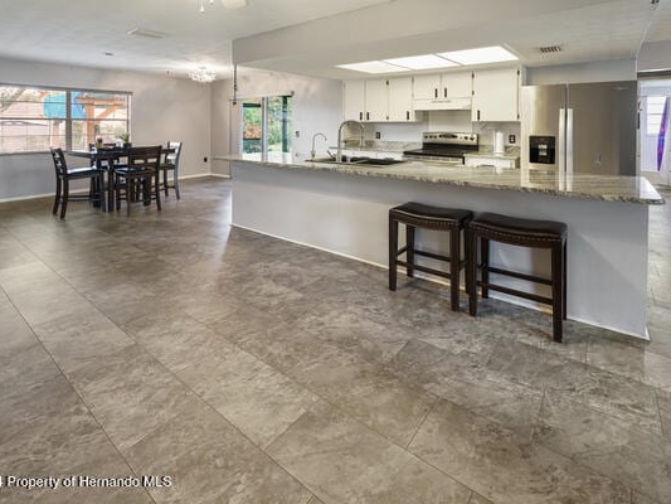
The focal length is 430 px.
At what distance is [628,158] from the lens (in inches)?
187

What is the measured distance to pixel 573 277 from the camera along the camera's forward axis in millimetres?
2853

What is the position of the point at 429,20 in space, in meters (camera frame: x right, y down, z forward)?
(0.76, -1.85, 3.48)

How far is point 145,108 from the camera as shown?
933cm

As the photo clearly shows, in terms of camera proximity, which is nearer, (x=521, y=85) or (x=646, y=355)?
(x=646, y=355)

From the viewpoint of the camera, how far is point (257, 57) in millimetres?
5099

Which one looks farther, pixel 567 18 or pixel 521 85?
pixel 521 85

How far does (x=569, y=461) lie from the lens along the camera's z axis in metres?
1.62

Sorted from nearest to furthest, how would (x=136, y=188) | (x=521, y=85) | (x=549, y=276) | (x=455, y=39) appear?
1. (x=549, y=276)
2. (x=455, y=39)
3. (x=521, y=85)
4. (x=136, y=188)

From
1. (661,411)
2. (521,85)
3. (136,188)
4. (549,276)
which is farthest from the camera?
(136,188)

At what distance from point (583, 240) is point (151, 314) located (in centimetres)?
289

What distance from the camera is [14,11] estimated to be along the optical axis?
4.43 meters

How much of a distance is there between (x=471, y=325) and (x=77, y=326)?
2506 millimetres

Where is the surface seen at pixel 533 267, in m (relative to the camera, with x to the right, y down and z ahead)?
(1.38, 0.11, 3.03)

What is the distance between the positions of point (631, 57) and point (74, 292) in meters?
5.88

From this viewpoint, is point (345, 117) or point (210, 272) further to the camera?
point (345, 117)

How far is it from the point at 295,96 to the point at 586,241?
6979mm

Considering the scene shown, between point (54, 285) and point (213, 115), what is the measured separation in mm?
8142

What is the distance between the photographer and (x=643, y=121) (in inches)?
381

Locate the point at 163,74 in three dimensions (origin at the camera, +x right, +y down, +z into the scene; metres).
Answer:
(-3.72, -3.81, 9.32)

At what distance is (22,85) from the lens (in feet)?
24.4

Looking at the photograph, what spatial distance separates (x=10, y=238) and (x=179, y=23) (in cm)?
313

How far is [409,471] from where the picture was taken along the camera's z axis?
1.57 meters
